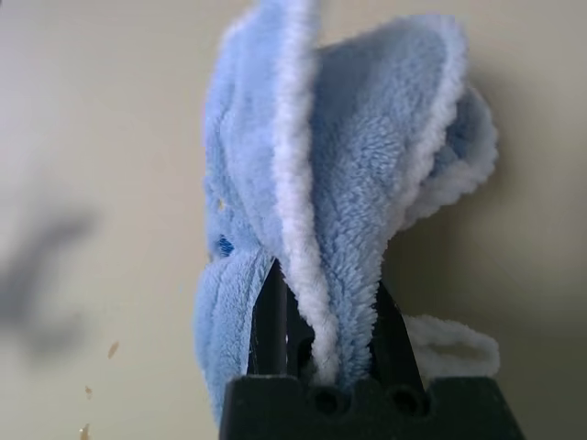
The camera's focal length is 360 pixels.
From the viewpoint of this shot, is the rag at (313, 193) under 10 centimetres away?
Yes
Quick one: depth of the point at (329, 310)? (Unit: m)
Approximately 0.077 metres
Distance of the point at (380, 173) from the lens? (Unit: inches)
Approximately 3.3 inches
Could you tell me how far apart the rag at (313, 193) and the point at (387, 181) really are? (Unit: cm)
Approximately 1.7 centimetres
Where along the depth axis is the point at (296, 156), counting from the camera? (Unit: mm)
Approximately 80 millimetres
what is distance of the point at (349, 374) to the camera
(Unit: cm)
Approximately 7.5 centimetres
